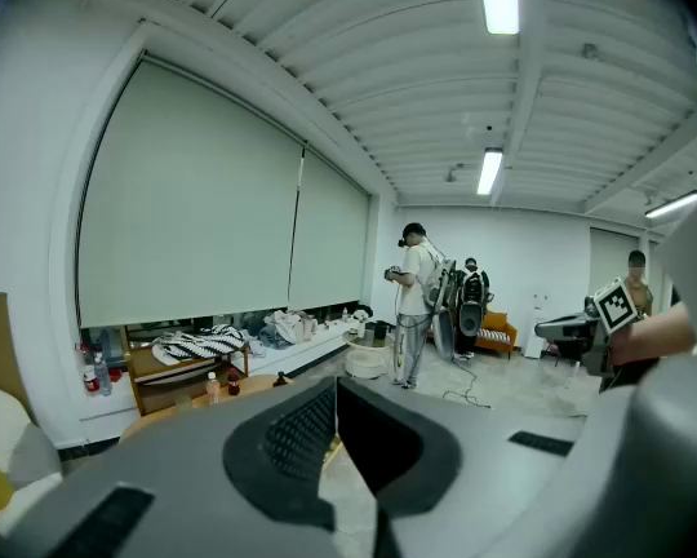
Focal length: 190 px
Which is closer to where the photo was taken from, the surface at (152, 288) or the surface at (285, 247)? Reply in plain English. Looking at the surface at (152, 288) and the surface at (285, 247), the camera sits closer to the surface at (152, 288).
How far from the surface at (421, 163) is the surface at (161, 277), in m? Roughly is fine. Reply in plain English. The Euclidean distance from the surface at (161, 277) to the surface at (421, 163) measures 3.3 m.
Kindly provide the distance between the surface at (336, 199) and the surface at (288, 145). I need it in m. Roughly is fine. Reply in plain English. A string stretched from the surface at (336, 199) to the surface at (288, 145) would measure 1.0 m.
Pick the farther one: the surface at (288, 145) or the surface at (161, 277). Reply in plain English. Of the pair the surface at (288, 145) and the surface at (161, 277), the one farther out is the surface at (288, 145).
